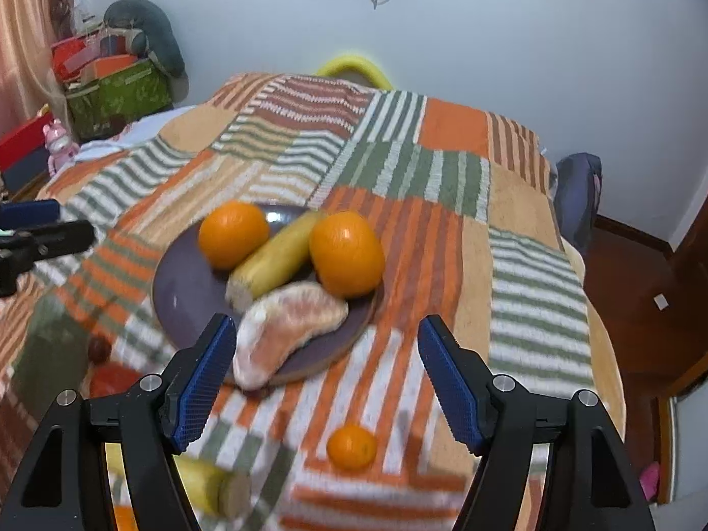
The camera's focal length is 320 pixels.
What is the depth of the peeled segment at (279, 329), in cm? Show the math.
Physical span: about 4.6 cm
Edges: (257, 301), (296, 350)
Span in pixels = sqrt((296 - 257)^2 + (350 - 301)^2) = 63 px
Distance = focal length * physical span / span in pixels = 320 * 4.6 / 63 = 23.4 cm
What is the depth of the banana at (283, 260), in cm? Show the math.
Physical span: about 3.6 cm
Edges: (267, 241), (296, 274)
Span in pixels = sqrt((296 - 267)^2 + (274 - 241)^2) = 44 px
Distance = focal length * physical span / span in pixels = 320 * 3.6 / 44 = 26.2 cm
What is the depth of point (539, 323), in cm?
23.7
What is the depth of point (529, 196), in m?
0.384
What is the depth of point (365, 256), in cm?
22.4
